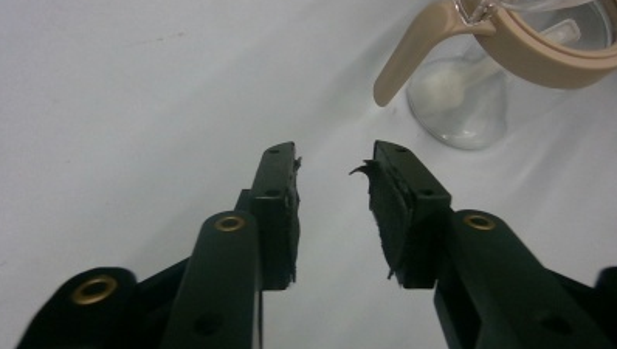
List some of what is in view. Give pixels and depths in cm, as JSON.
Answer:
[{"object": "jar", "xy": [479, 106], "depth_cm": 24.1}]

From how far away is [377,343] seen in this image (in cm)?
17.8

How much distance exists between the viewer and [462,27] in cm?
14.8

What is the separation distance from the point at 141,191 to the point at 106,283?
14.2cm

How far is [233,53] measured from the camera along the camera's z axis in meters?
0.230

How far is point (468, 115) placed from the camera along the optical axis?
23.7cm

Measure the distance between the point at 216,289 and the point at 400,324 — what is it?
15.4cm

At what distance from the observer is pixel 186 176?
19.7cm

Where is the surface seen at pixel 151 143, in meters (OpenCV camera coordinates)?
(-0.094, -0.019, 0.201)

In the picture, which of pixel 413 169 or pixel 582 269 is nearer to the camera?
pixel 413 169

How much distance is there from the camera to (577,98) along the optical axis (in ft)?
0.837

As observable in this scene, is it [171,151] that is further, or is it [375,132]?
[375,132]

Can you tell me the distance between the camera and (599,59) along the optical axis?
5.52 inches

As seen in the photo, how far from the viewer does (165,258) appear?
7.06 inches

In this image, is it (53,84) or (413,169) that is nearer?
(413,169)

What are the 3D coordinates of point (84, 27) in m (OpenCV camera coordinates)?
(-0.150, -0.098, 0.224)

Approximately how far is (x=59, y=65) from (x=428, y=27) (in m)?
0.220

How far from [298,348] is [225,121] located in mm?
137
